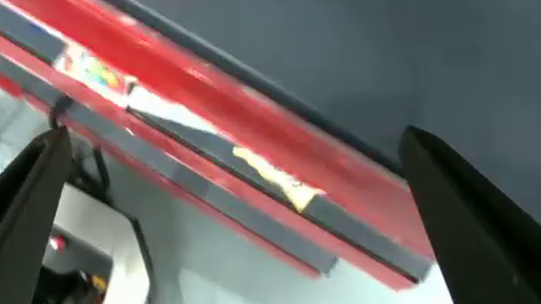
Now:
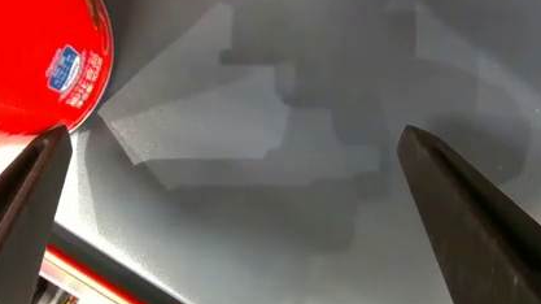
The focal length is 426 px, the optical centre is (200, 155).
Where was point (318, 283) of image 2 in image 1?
out of view
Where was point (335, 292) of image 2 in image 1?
out of view
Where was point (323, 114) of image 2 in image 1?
out of view
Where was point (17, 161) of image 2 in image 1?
on the gripper
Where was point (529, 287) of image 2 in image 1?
on the gripper
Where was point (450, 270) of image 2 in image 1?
on the gripper
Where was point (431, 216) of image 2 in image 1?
on the gripper
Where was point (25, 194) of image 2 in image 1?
on the gripper
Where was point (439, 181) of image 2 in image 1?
on the gripper
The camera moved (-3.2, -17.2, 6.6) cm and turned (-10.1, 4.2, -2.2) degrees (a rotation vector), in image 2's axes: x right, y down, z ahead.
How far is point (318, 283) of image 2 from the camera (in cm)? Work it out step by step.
Same point in image 1: out of view, so can't triangulate
Depth ≈ 14.6 cm
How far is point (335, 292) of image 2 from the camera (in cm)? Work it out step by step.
Same point in image 1: out of view, so can't triangulate
Depth ≈ 14.5 cm
